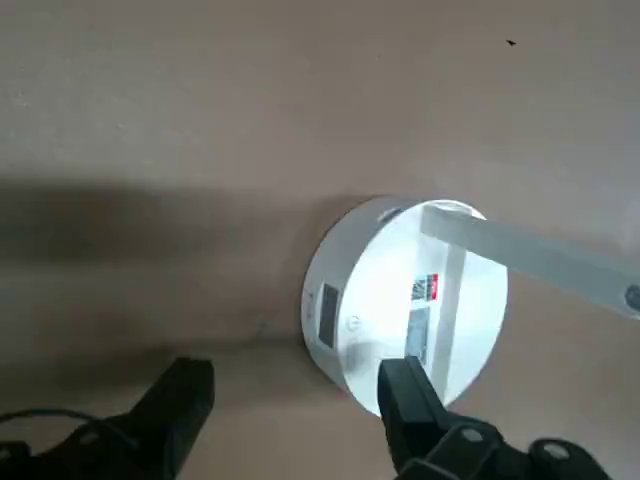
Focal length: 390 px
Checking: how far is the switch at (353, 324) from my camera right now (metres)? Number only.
0.173
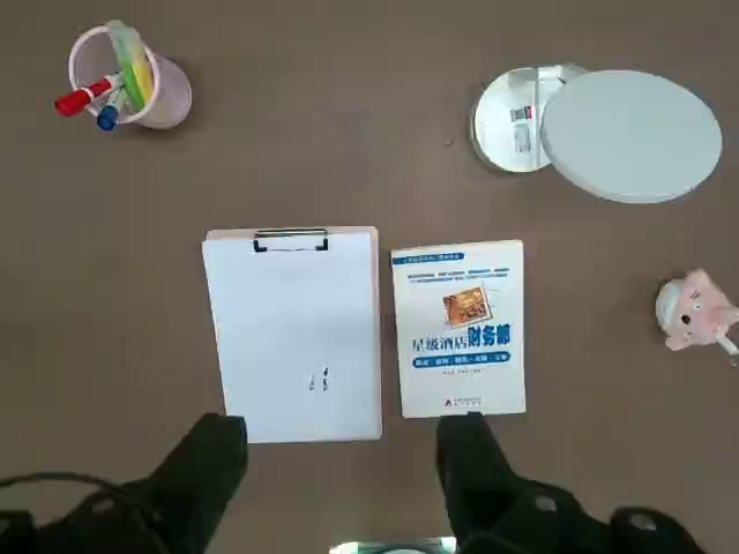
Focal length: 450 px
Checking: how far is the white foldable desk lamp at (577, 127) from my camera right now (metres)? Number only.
0.327
